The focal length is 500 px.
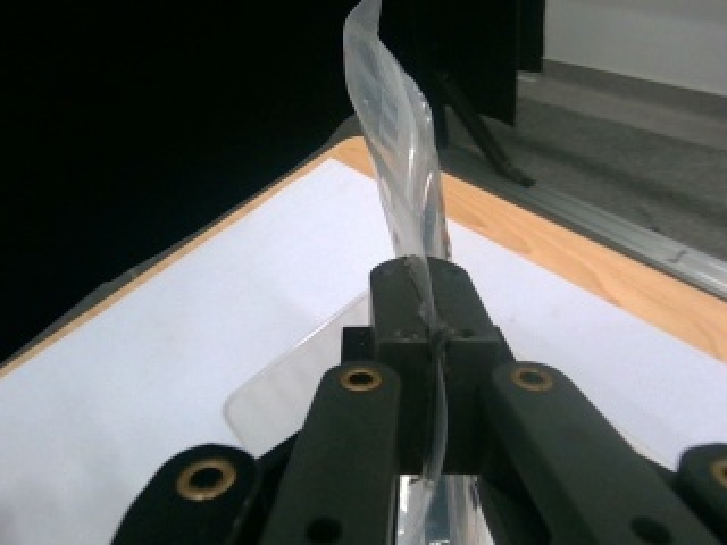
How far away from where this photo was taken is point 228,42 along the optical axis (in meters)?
1.12

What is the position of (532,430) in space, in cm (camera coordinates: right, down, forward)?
(2.0, 1.9, 5.9)

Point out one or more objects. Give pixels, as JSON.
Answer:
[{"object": "clear bag", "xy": [398, 146]}]

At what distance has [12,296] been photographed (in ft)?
3.58

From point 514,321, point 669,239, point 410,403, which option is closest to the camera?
point 410,403

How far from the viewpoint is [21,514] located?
342mm

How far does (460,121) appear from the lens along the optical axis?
4.745ft

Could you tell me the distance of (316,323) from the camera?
1.298 feet

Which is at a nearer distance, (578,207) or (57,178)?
(57,178)

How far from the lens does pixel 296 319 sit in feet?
1.32

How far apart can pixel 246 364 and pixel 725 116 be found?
5.191 feet

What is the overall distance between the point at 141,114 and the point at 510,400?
1.19 m

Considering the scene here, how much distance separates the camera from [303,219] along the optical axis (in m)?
0.49

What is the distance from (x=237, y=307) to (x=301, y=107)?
102.6cm

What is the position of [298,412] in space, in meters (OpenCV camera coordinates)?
(-0.038, 0.082, 0.289)

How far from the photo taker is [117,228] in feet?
3.84

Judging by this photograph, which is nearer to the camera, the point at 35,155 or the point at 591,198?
the point at 35,155

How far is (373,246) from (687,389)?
0.842 feet
